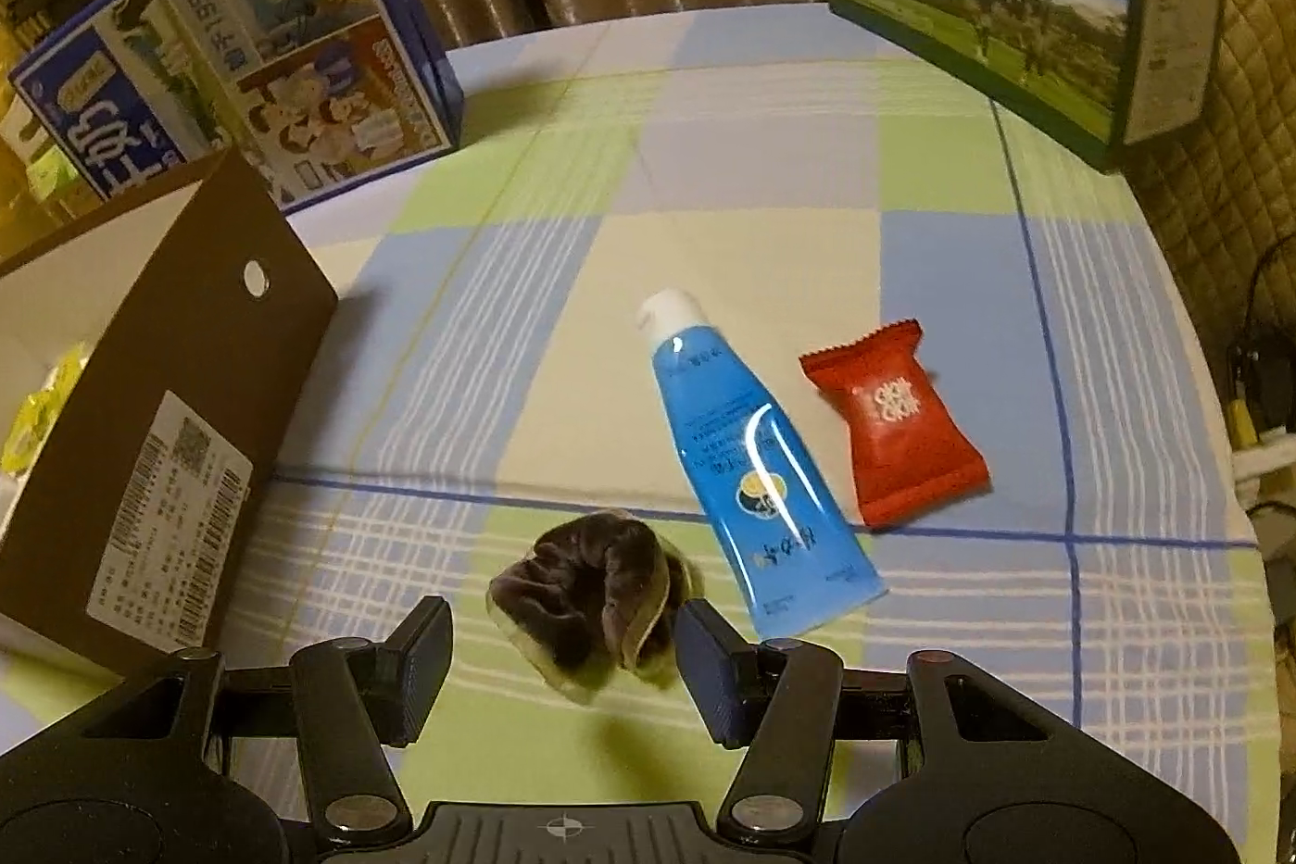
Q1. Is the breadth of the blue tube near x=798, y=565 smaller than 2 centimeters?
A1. no

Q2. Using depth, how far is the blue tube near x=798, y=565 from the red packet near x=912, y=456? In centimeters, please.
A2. approximately 5.5 centimeters

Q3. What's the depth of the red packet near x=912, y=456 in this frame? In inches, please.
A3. approximately 8.5 inches

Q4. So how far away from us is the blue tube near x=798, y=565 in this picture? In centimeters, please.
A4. approximately 22.4 centimeters

